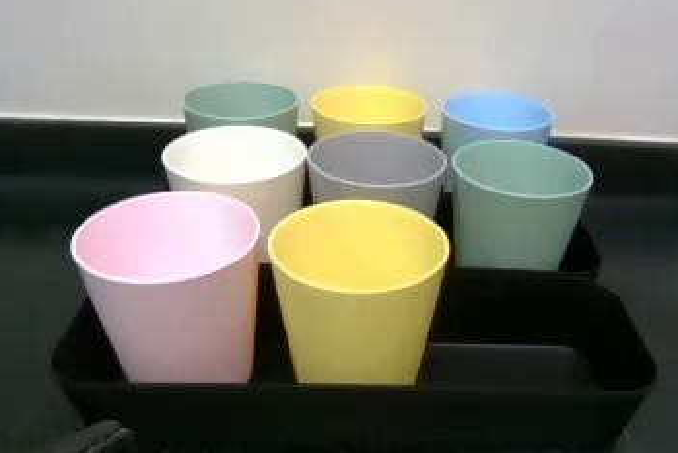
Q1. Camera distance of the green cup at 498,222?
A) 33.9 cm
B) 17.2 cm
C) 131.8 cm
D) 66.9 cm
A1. A

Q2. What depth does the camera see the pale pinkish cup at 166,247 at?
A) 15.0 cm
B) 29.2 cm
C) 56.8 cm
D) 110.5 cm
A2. B

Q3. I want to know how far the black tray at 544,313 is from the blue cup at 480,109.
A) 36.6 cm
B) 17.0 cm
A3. B

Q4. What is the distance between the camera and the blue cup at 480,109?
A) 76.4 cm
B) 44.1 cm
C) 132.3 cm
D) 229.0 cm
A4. B

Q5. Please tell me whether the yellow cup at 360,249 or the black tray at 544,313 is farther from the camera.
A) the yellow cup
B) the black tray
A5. B

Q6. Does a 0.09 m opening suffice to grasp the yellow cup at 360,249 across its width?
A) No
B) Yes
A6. B

